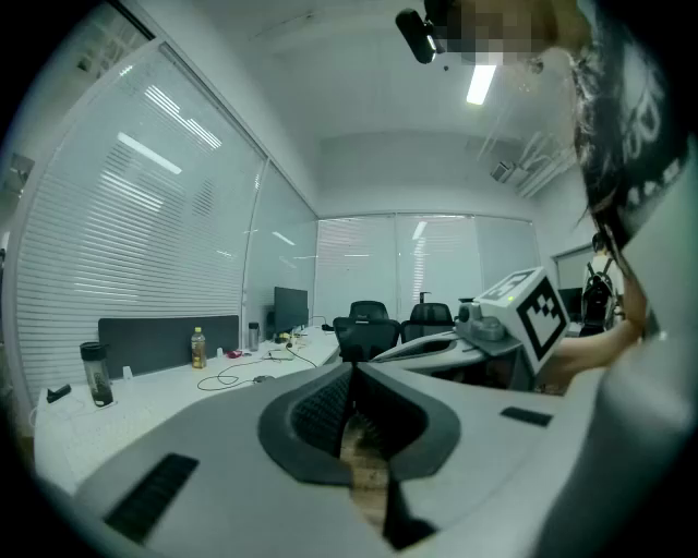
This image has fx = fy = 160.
Quick one: depth of the spot at [421, 144]?
Answer:
2.35 m
Distance from the spot at [417, 242] to the spot at [383, 132]?
Answer:
2.26 m
Depth estimate for the spot at [319, 202], please.
Answer:
2.50 m
